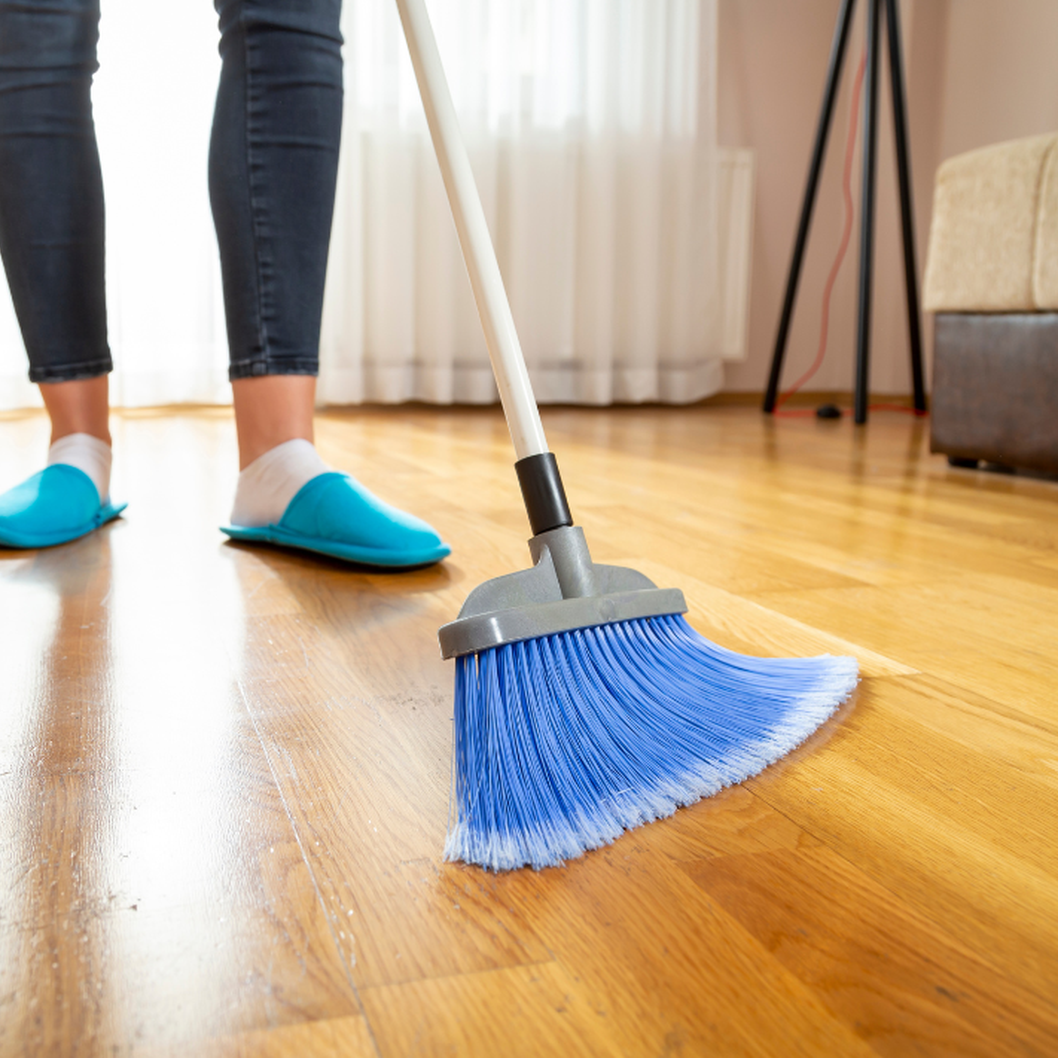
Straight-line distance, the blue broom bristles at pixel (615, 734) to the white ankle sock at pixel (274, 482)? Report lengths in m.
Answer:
Around 0.605 m.
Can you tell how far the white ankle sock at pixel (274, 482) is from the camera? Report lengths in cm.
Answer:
I'd say 144.3 cm.
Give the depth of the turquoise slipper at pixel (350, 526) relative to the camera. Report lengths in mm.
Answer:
About 1371 mm.
